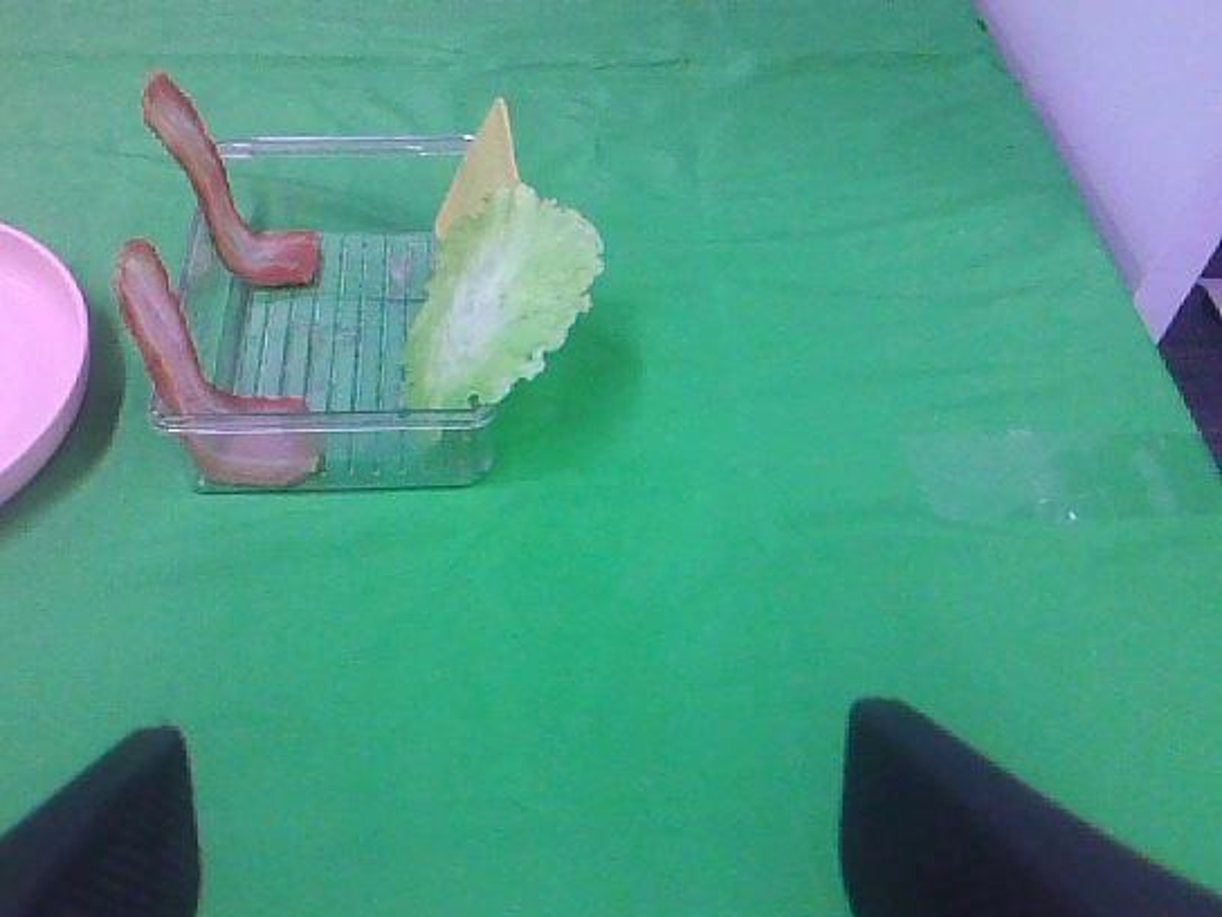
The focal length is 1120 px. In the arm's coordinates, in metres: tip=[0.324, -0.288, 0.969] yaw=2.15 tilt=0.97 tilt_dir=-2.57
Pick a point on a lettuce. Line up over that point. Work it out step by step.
Lettuce: at (504, 291)
Where the gripper would land: below the image
Error right in the image ≈ 0.009 m
Error up in the image ≈ 0.279 m
Image right, in the arm's axes = (cos(yaw), sin(yaw)) = (cos(2.15), sin(2.15)) = (-0.547, 0.837)
Image up, in the arm's axes = (-sin(yaw), cos(yaw)) = (-0.837, -0.547)
Move = error right × image right + error up × image up = 0.009 × (-0.547, 0.837) + 0.279 × (-0.837, -0.547) = (-0.238, -0.145) m
New position = tip + move = (0.324, -0.288) + (-0.238, -0.145) = (0.086, -0.433) m
Distance to move = √((-0.238)² + (-0.145)²) = 0.279 m
Lined up before moving (within 0.02 m)? 0.279 ≥ 0.02, so no
